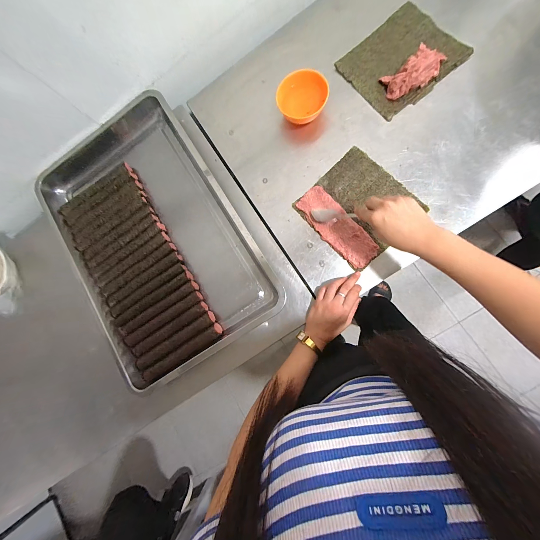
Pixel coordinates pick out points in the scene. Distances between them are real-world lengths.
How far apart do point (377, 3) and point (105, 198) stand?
738 millimetres

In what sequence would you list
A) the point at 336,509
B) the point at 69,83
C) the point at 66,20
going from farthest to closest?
1. the point at 69,83
2. the point at 66,20
3. the point at 336,509

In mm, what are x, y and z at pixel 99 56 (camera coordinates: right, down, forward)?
(-331, -416, 455)

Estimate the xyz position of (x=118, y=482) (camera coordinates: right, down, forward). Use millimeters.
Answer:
(-801, 1125, 1239)

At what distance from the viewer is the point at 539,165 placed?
16.98 inches

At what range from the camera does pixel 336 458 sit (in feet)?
0.57

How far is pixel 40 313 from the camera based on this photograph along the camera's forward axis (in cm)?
70.9

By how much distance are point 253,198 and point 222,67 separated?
0.35m

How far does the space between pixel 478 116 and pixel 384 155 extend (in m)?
0.19

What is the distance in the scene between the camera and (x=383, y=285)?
1.18 metres

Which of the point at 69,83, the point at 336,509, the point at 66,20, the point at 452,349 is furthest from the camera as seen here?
the point at 452,349

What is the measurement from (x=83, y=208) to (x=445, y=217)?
2.622ft

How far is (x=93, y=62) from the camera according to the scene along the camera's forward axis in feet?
1.50

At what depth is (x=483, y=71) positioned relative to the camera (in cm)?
46.2

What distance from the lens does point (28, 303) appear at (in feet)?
2.15

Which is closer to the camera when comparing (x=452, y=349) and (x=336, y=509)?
(x=336, y=509)

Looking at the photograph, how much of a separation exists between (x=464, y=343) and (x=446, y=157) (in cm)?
103.4

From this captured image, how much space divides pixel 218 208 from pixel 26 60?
1.297 feet

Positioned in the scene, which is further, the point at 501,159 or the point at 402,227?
the point at 501,159

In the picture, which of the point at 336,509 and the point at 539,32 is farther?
the point at 539,32

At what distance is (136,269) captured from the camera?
0.54 metres

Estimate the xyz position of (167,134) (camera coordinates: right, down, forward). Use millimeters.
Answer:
(-248, -329, 569)

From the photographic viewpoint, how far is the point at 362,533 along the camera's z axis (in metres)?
0.14
